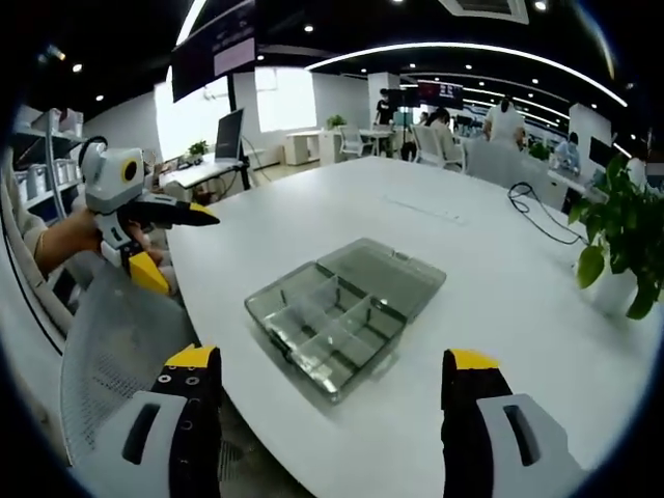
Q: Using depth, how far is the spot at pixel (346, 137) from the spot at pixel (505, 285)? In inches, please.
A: 145.5 inches
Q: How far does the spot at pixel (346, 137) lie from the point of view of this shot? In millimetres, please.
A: 3374 millimetres
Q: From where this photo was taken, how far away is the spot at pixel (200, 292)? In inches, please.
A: 13.3 inches
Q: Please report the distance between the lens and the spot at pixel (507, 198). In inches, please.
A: 25.7 inches
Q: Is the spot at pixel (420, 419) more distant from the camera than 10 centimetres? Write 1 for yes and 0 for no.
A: 1
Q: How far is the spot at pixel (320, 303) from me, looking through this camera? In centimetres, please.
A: 27.7 centimetres
